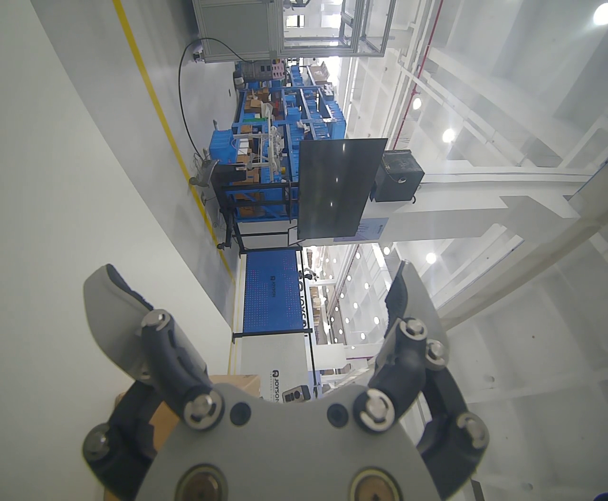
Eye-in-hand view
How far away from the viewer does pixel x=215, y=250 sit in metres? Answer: It's roughly 2.73 m from the lens.
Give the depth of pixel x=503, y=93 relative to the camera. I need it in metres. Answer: Roughly 3.34 m.
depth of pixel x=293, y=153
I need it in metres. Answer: It's about 3.31 m away.
